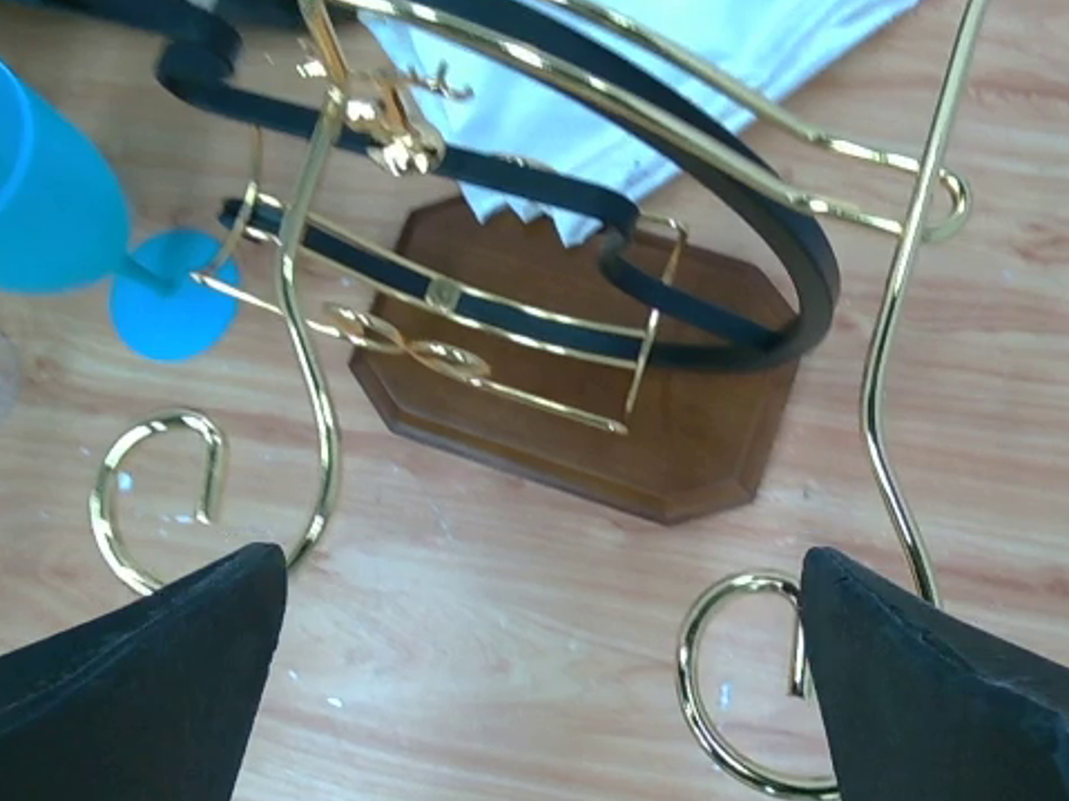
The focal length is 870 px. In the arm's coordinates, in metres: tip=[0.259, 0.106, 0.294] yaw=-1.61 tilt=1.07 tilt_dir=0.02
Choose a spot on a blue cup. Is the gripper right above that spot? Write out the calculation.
Blue cup: pixel (54, 199)
Spot straight below the gripper: (622, 609)
Offset right in the picture ≈ -0.209 m
Offset up in the picture ≈ 0.149 m
Picture right, in the arm's axes = (cos(yaw), sin(yaw)) = (cos(-1.61), sin(-1.61)) = (-0.039, -0.999)
Picture up, in the arm's axes = (-sin(yaw), cos(yaw)) = (0.999, -0.039)
Move = offset right × picture right + offset up × picture up = -0.209 × (-0.039, -0.999) + 0.149 × (0.999, -0.039) = (0.157, 0.203) m
New position = tip + move = (0.259, 0.106) + (0.157, 0.203) = (0.416, 0.309) m
Length of the move = √(0.157² + 0.203²) = 0.257 m
Lined up (within 0.02 m)? 0.257 ≥ 0.02, so no
